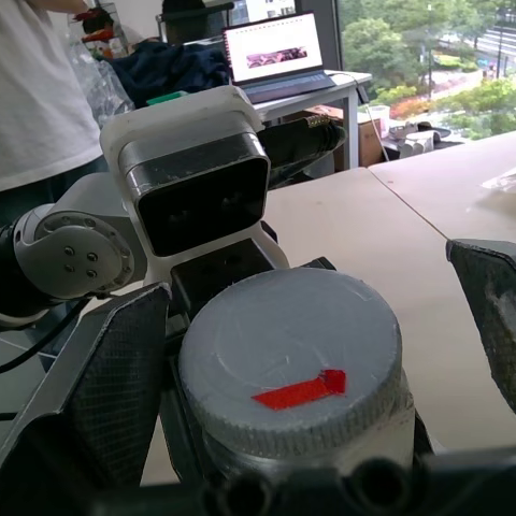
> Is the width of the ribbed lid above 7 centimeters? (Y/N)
N
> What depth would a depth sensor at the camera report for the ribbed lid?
8.3 centimeters
